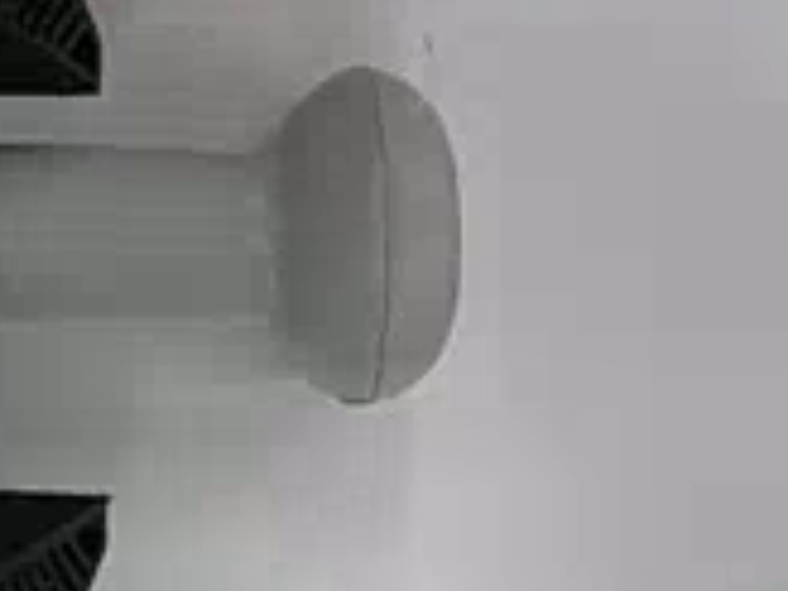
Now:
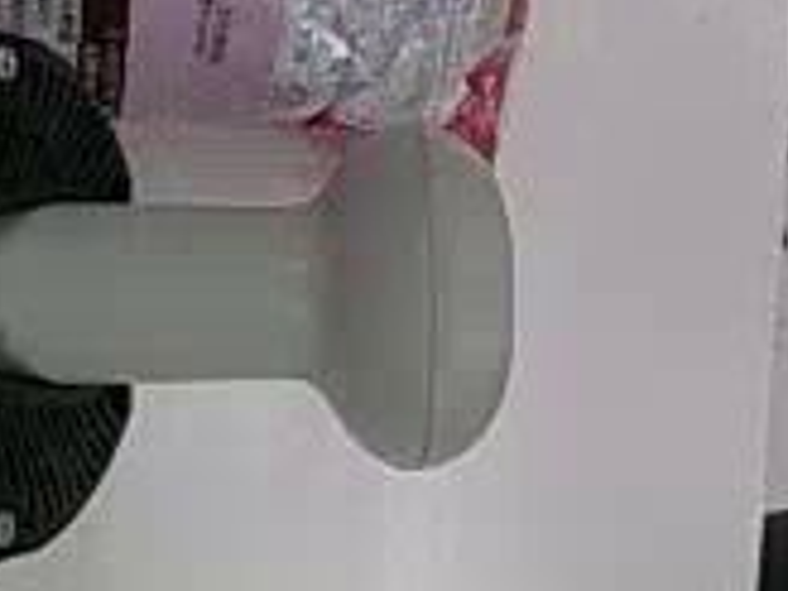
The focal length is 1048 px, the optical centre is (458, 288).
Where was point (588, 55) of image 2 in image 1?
out of view
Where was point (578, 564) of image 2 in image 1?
[660, 427]
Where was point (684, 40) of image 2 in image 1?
out of view
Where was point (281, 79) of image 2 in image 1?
out of view
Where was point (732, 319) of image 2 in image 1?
out of view
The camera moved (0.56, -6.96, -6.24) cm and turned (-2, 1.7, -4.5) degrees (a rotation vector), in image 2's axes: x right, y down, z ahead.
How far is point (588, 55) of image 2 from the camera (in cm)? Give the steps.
In image 1: out of view, so can't triangulate
Depth by eye ≈ 39.8 cm
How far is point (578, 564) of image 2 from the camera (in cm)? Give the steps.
In image 1: (660, 427)
Lens distortion: small
Corrected for the turn = (660, 427) rotated by (2, -1.7, 4.5) degrees = (617, 403)
Parallax in y = 403 - 564 = -161 px
Pixels from centre = 403 - 288 = 115 px
Depth = (focal length · move down - pixels from centre · move ahead) / parallax = (1048 · (-6.96) - 115 · (-6.24)) / (-161) = (-7294.08 - (-717.6)) / (-161) = -6576.48 / (-161) = 40.8 cm
